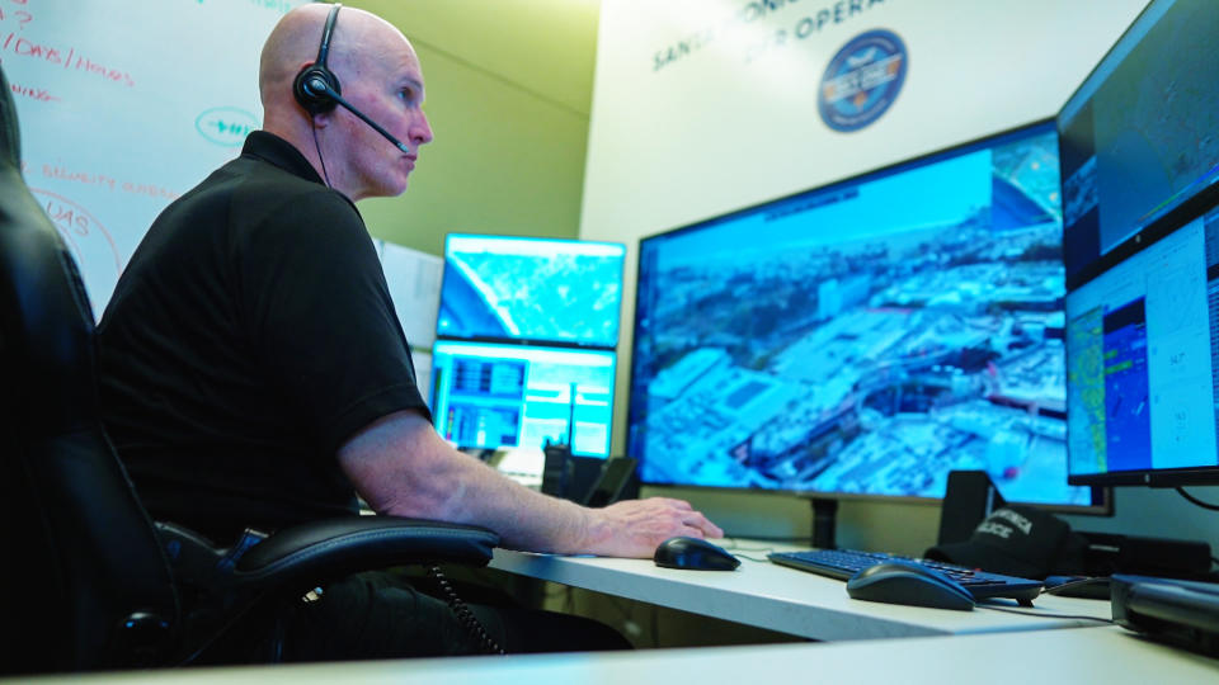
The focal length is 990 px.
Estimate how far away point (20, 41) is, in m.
1.927
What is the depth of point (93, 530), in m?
0.860
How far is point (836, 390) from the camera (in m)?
1.875
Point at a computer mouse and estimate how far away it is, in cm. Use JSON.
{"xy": [909, 586], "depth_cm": 94.9}
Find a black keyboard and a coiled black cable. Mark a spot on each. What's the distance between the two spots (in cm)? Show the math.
Black keyboard: pixel (864, 560), depth ≈ 121.8 cm
Coiled black cable: pixel (465, 614), depth ≈ 119.2 cm
Difference in the image plane ≈ 48.9 cm
Depth difference = 121.8 - 119.2 = 2.6 cm
Distance = √(difference in the image plane² + depth difference²) = √(48.9² + 2.6²) = 49.0 cm
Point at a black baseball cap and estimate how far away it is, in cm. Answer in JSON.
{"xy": [1017, 544], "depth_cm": 139.1}
